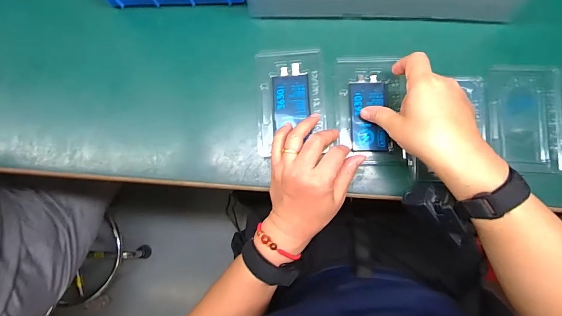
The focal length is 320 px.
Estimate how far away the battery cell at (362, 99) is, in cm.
38.6
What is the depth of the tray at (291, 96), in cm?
39.1
